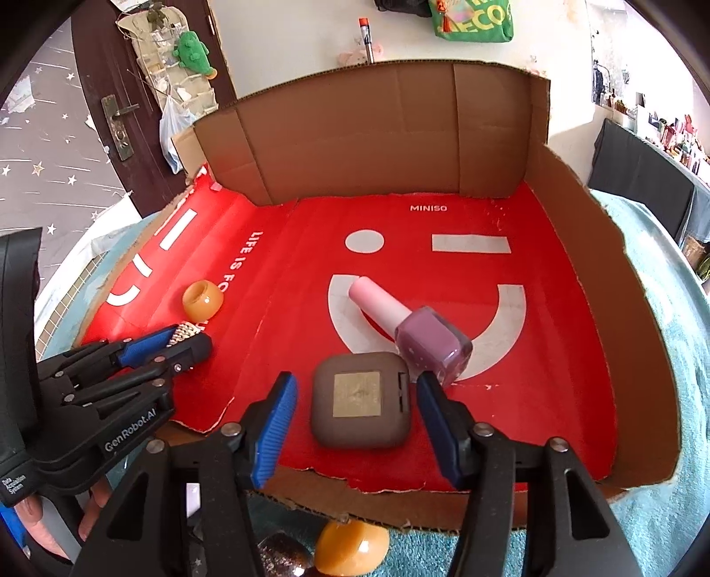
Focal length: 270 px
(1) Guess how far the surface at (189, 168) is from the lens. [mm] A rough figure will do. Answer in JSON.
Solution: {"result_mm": 237}
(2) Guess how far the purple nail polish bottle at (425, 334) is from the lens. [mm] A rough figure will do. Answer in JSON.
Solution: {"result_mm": 120}
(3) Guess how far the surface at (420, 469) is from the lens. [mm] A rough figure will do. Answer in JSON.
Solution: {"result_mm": 110}
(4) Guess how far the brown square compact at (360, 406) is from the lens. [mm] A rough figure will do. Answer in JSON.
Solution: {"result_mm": 119}
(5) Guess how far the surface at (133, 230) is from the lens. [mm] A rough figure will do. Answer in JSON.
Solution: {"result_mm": 424}
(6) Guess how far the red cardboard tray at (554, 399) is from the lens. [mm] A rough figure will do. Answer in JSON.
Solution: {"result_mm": 111}
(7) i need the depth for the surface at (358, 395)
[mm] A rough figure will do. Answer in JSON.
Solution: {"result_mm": 123}
